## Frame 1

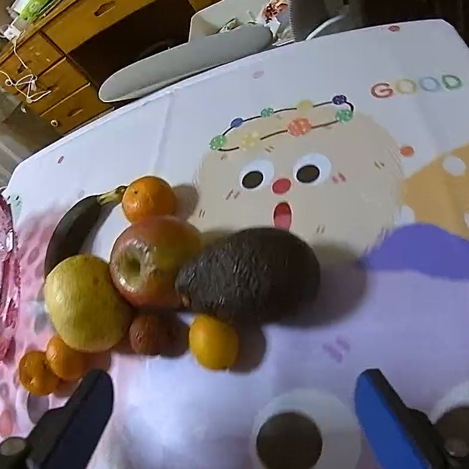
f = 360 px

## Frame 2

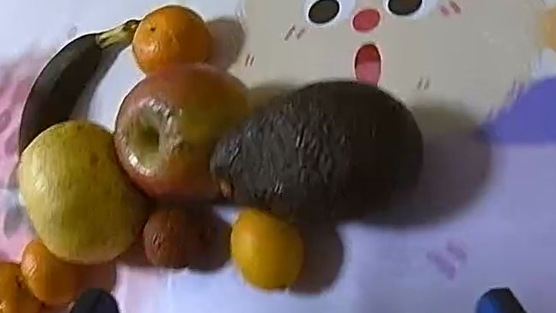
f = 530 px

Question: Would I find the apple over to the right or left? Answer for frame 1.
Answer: left

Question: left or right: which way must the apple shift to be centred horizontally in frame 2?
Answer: right

